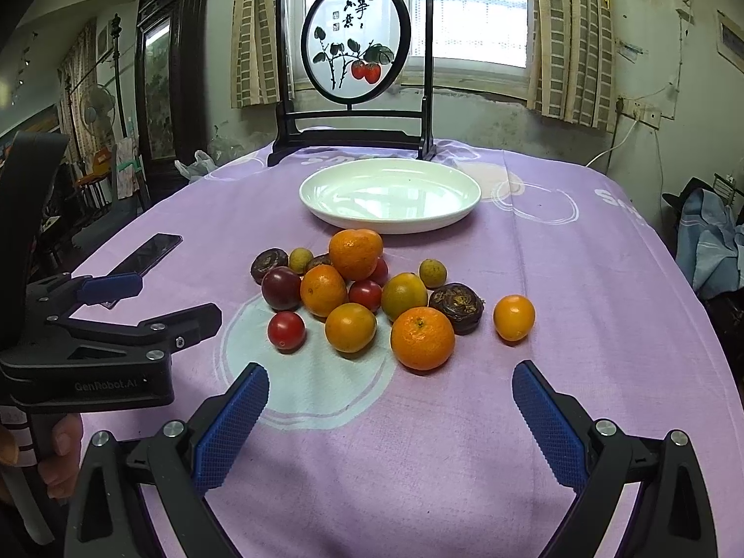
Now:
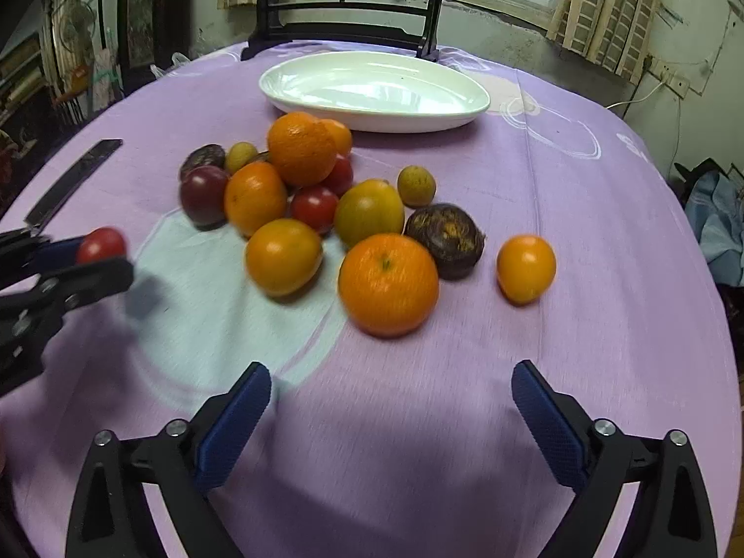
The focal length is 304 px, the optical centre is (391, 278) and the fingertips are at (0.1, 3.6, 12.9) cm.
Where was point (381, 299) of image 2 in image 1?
[420, 344]
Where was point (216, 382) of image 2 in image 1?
[311, 410]
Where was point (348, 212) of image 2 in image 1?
[390, 296]
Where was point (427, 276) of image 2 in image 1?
[446, 328]
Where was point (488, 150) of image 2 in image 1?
[483, 235]
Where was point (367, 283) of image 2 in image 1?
[410, 336]
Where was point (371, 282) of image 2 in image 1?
[412, 335]
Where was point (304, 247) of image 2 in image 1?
[366, 319]
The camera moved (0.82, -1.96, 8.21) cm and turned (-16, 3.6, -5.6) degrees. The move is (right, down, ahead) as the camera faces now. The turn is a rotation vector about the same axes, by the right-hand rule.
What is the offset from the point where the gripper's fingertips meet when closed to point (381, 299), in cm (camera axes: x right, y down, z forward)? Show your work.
In image 1: (420, 344)
Lens distortion: small
With the camera's turn undone = (420, 344) rotated by (16, -3.6, 5.6) degrees = (398, 260)
Disparity in y = 260 - 299 = -39 px
Pixels from centre = 260 - 278 = -18 px
Depth = (focal length * move down - pixels from centre * move ahead) / disparity = (304 * (-1.96) - (-18) * 8.21) / (-39) = (-595.84 - (-147.78)) / (-39) = -448.06 / (-39) = 11.5 cm
Right of the camera = (x - centre x) * depth / focal length = (381 - 391) * 11.5 / 304 = -0.4 cm
Down from the camera = (y - centre y) * depth / focal length = (299 - 278) * 11.5 / 304 = 0.8 cm
Offset = (right, down, depth) - fingertips = (-0.4, 0.8, 11.5) - (0.1, 3.6, 12.9) = (-0.5, -2.8, -1.4) cm
Between the fingers? no
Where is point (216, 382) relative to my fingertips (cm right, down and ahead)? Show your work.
In image 1: (311, 410)
Lens distortion: too large to triangulate
Depth by eye: about 11.9 cm
Right of the camera: about -8.2 cm
Down from the camera: about 4.8 cm
Offset = (right, down, depth) - fingertips = (-8.2, 4.8, 11.9) - (0.1, 3.6, 12.9) = (-8.3, 1.2, -1.0) cm
Between the fingers? no
